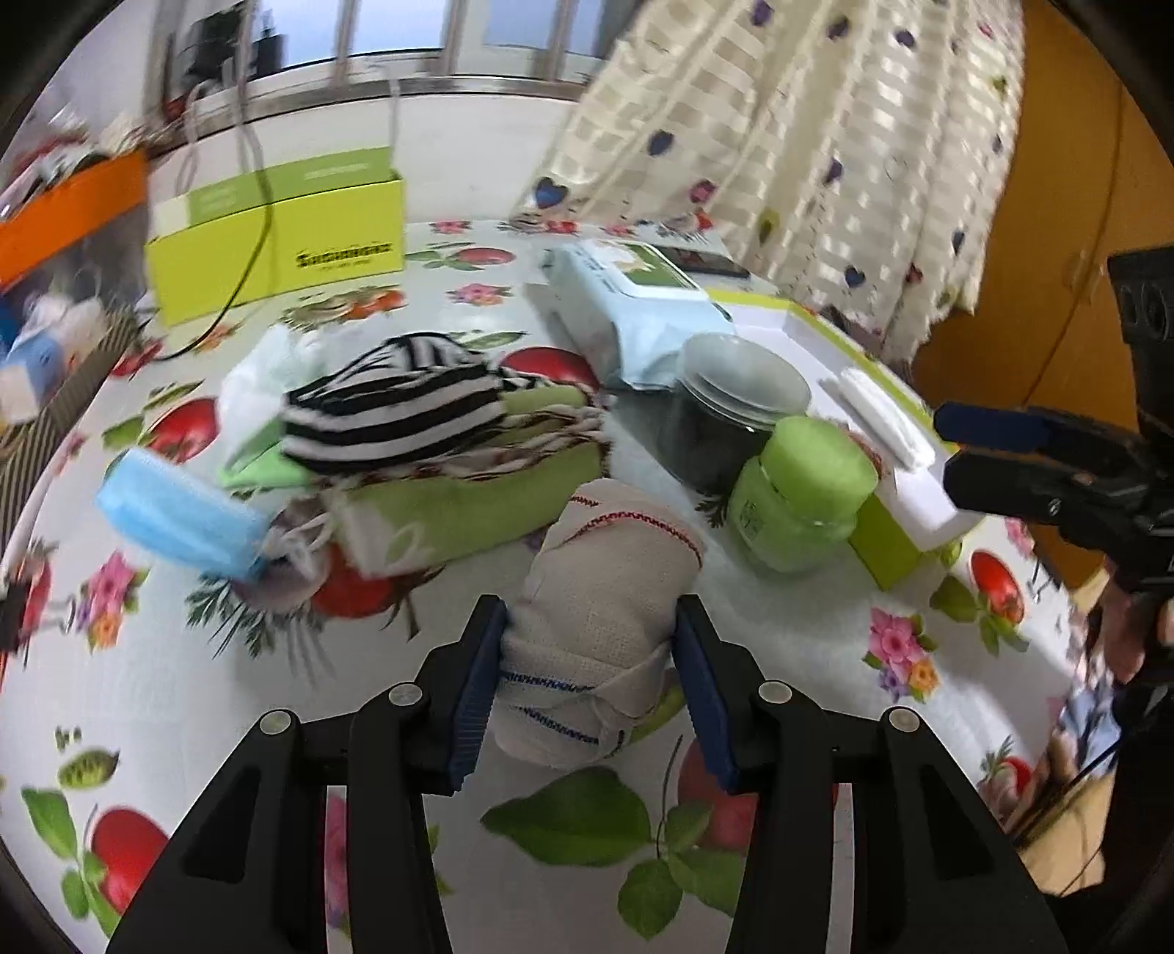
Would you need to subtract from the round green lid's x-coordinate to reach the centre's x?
yes

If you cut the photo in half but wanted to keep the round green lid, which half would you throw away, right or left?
left

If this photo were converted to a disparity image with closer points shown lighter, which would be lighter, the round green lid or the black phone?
the round green lid

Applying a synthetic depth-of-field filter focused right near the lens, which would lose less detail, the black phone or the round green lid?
the round green lid

